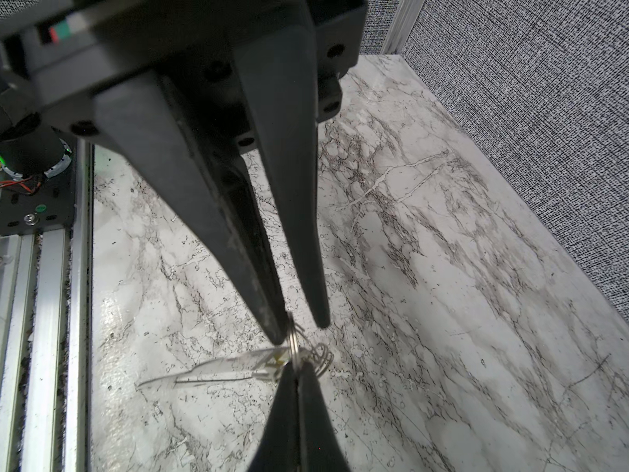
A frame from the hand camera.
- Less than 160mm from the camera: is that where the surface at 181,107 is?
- yes
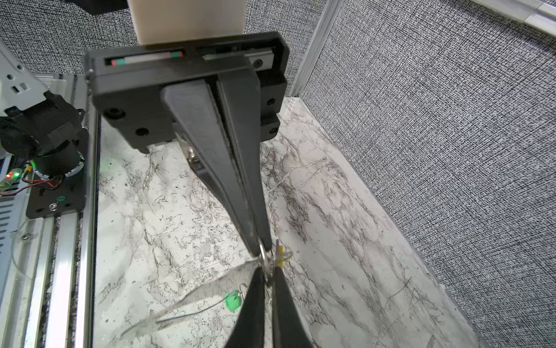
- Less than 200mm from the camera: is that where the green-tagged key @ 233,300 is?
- no
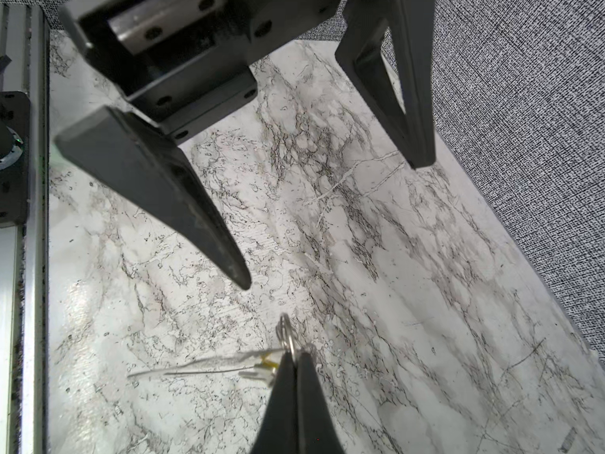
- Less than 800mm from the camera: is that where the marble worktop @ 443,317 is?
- yes
